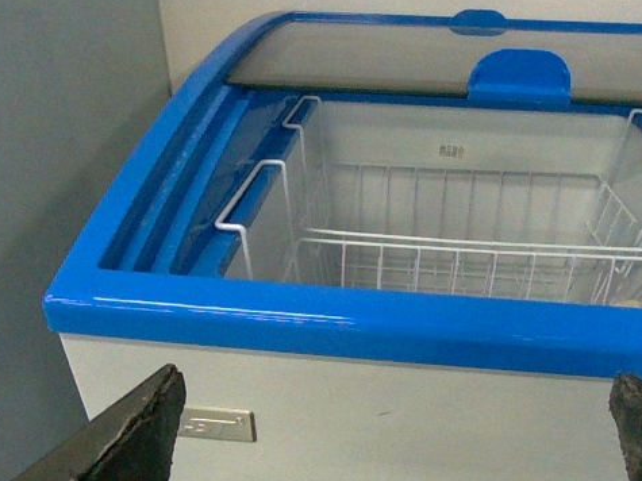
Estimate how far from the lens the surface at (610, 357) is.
Approximately 238mm
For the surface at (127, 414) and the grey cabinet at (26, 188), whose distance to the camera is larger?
The grey cabinet at (26, 188)
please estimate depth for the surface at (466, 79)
Approximately 458mm
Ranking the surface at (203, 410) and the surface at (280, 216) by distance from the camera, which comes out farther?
The surface at (280, 216)
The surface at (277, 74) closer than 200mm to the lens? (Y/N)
N
